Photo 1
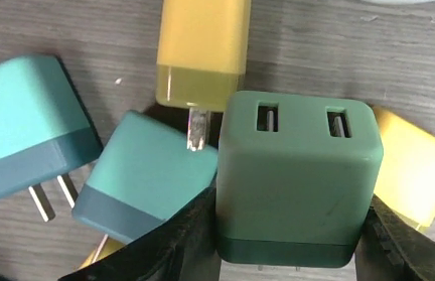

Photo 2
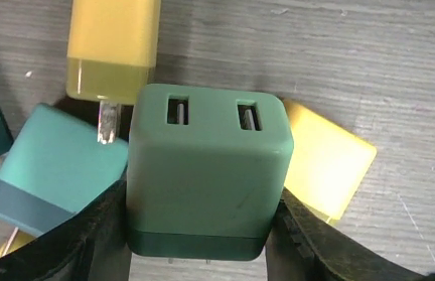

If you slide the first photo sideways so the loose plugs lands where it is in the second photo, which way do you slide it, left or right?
left
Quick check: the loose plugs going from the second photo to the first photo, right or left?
right
